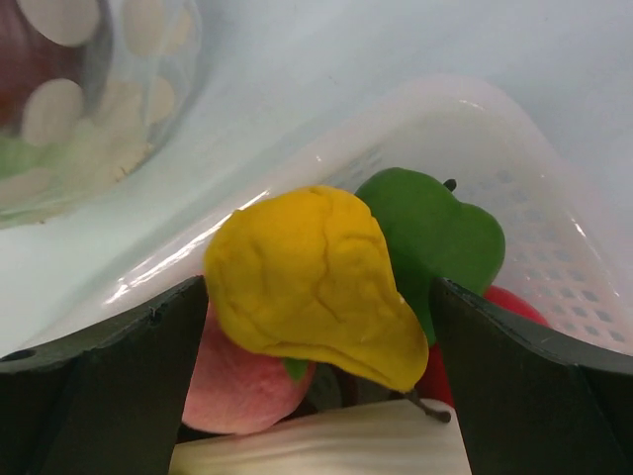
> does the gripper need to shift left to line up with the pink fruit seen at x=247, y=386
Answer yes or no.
yes
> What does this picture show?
A gripper with dark fingers is at a yellow, bumpy fruit or vegetable above a white basket holding other produce, with a clear dotted container nearby on a pale surface.
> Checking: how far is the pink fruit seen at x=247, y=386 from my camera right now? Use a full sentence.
Relative to the camera, the pink fruit seen at x=247, y=386 sits at a depth of 15.3 centimeters.
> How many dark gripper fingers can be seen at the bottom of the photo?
Two gripper fingers.
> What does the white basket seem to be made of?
It seems to be made of plastic.
